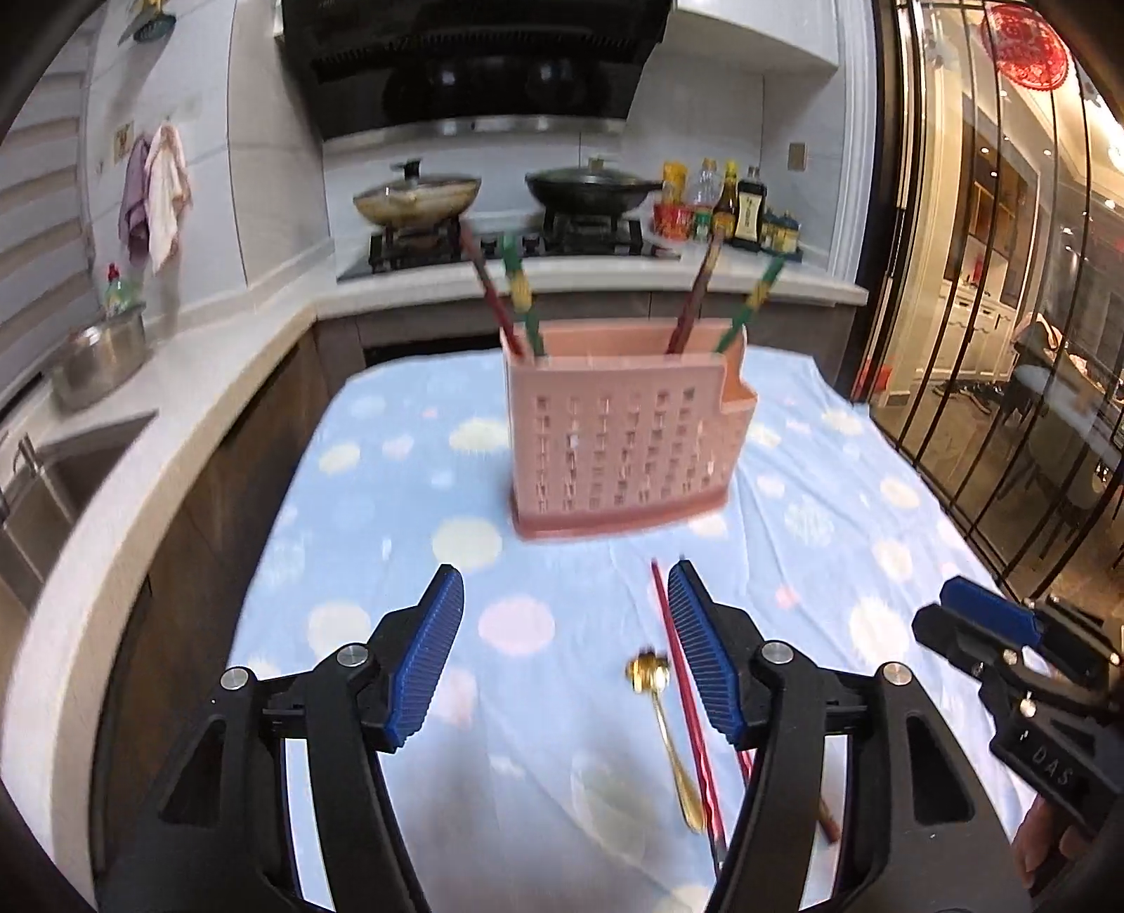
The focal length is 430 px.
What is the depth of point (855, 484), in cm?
37.9
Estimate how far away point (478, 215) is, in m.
1.151
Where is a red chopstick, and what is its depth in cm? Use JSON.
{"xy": [696, 749], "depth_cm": 19.5}
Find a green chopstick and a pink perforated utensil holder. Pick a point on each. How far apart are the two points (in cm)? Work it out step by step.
Green chopstick: at (755, 299), depth ≈ 24.0 cm
Pink perforated utensil holder: at (626, 435), depth ≈ 28.1 cm
Gap in the image plane ≈ 11.6 cm
Depth gap = 28.1 - 24.0 = 4.1 cm
Distance = √(gap in the image plane² + depth gap²) = √(11.6² + 4.1²) = 12.3 cm
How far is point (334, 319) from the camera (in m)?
0.718
